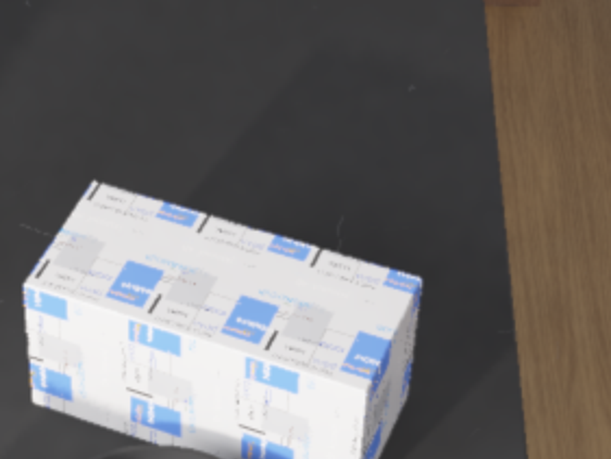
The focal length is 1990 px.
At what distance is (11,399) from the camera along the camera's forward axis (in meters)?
1.037

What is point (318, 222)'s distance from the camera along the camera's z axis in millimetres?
1142

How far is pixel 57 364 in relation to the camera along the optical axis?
39.58 inches

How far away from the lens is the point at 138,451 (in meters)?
0.970

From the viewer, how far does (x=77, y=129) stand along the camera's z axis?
1.191 m

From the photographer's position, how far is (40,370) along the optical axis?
3.328 feet
